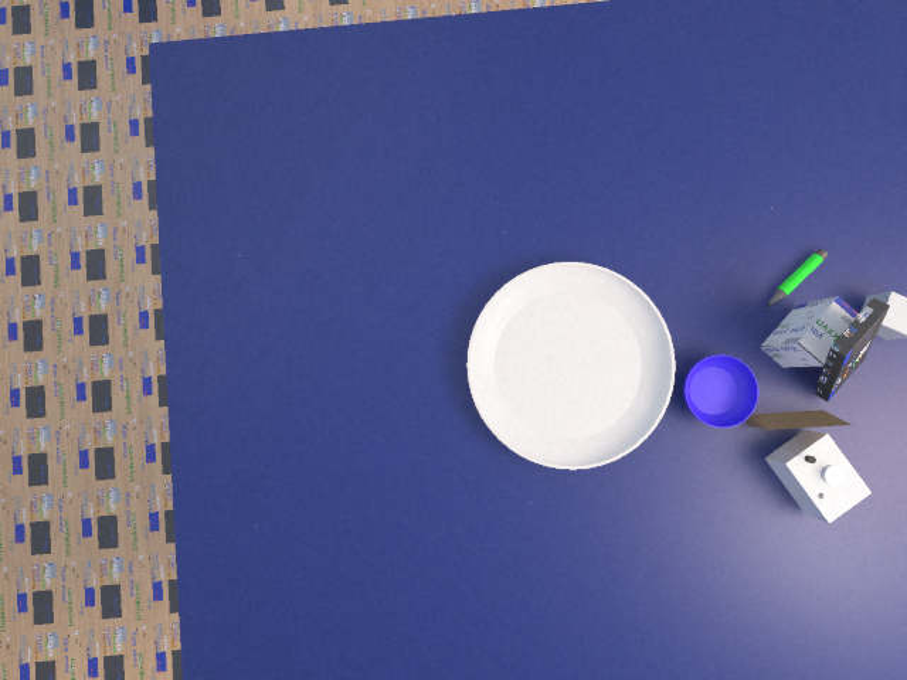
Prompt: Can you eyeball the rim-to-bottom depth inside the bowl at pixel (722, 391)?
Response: 0.023 metres

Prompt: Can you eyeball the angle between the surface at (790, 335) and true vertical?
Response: 0 deg

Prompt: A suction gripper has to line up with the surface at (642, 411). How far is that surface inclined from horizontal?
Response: 27 deg

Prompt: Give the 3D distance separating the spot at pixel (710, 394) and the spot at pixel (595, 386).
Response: 0.141 metres

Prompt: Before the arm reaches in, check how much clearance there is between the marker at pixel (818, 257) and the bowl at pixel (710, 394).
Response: 0.082 metres

